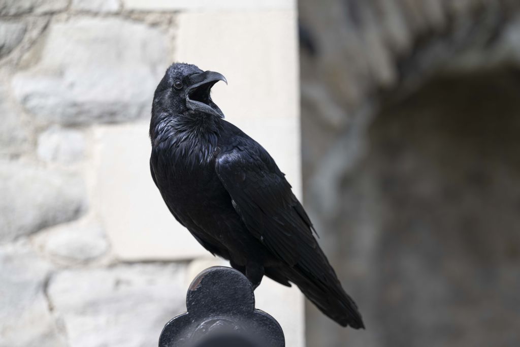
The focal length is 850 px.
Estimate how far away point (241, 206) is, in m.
1.469
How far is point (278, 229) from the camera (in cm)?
150.8
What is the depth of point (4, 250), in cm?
203.4
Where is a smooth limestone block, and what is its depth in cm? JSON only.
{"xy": [136, 199], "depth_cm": 203.8}
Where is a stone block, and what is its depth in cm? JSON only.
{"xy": [94, 71], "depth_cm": 207.5}
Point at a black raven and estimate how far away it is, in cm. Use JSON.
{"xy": [235, 194], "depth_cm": 145.9}
